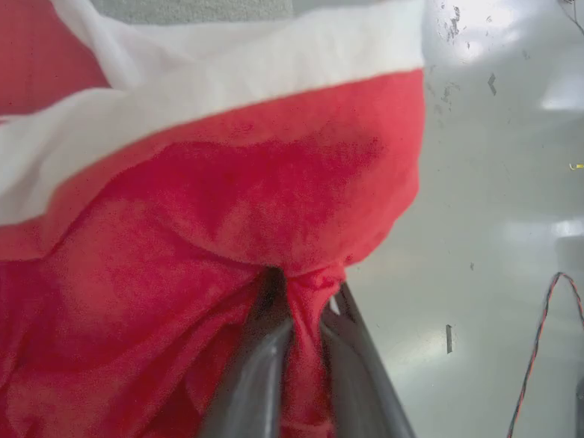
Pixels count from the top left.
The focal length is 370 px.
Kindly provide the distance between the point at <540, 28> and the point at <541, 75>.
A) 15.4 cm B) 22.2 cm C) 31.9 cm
A) 15.4 cm
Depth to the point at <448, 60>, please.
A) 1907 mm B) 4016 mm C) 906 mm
C) 906 mm
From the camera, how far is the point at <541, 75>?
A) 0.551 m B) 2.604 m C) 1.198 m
C) 1.198 m
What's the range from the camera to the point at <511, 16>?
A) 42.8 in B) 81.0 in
A) 42.8 in
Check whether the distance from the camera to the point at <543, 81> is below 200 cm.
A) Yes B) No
A) Yes
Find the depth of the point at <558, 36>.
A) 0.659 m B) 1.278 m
B) 1.278 m
